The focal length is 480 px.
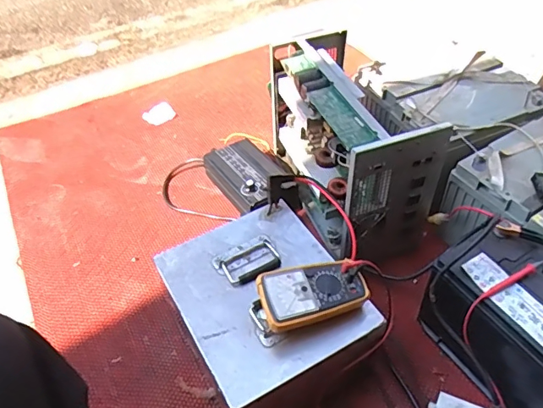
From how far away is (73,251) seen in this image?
1.066 meters

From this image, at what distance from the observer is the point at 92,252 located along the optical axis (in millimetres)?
1067

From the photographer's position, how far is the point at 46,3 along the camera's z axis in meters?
1.935

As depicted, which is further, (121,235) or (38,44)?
(38,44)

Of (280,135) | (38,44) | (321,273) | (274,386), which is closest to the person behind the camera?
(274,386)

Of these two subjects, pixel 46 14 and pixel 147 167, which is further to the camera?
pixel 46 14

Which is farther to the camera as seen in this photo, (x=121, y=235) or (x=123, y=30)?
(x=123, y=30)

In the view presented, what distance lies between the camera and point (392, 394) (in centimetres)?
81.9

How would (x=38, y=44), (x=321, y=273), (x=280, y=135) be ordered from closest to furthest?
(x=321, y=273) → (x=280, y=135) → (x=38, y=44)

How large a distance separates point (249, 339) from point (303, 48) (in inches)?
24.26

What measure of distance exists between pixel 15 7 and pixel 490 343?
204.3cm

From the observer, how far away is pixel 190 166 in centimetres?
122.1

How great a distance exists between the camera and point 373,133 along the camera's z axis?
81.9 centimetres

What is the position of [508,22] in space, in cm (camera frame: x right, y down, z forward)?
(90.0, -68.9, 182.0)

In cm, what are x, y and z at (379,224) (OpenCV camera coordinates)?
(20.7, 4.0, 91.9)

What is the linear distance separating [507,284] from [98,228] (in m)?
0.856

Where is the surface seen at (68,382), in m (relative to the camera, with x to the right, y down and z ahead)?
(-0.189, 0.166, 0.447)

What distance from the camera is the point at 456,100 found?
1038 millimetres

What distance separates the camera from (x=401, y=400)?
81.2 centimetres

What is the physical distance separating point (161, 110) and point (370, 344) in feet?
3.102

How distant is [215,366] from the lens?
2.288ft

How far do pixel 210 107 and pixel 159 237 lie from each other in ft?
1.607

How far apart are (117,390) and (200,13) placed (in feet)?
5.102
